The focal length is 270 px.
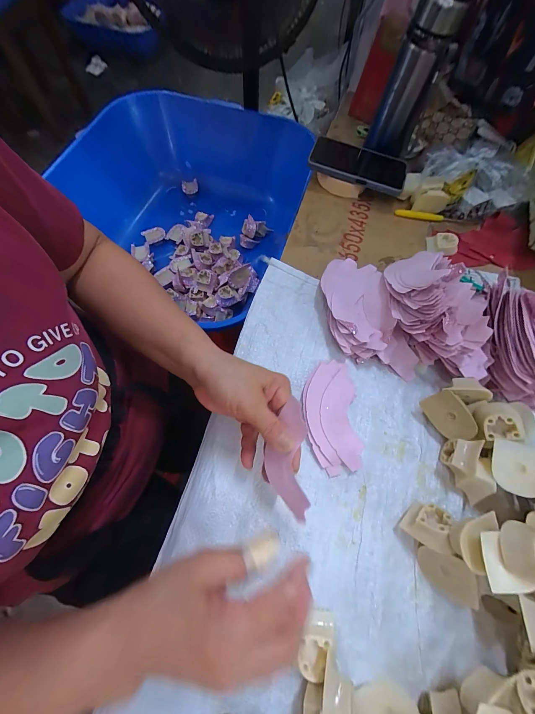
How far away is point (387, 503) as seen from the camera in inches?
11.97

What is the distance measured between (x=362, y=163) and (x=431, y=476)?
0.52m

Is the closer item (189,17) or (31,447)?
(31,447)

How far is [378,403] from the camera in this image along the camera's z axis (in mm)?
346

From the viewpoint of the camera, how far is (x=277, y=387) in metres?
0.26

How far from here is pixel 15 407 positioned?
164 mm

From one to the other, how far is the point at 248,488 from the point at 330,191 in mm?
482

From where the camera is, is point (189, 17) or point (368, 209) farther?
point (189, 17)

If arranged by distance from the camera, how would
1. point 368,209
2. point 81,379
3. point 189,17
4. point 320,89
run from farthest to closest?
point 320,89, point 189,17, point 368,209, point 81,379

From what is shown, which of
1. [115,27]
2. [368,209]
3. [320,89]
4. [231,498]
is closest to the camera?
[231,498]

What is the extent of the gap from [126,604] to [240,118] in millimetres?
905

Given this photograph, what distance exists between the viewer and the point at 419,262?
0.36m

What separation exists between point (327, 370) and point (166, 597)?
26.8cm

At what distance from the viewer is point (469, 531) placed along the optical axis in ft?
0.80

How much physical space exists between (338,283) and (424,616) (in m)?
0.38

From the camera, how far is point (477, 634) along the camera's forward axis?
25.9cm

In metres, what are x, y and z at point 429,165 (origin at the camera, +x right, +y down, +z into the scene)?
(0.266, -0.315, 0.447)

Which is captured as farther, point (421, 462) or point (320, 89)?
point (320, 89)

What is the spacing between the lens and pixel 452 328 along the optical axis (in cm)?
30.2

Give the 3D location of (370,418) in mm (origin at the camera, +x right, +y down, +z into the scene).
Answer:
(128, 76, 340)

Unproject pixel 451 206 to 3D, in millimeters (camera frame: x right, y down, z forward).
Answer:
(308, -252, 454)

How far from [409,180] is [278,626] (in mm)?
616

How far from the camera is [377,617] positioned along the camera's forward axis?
0.27 m
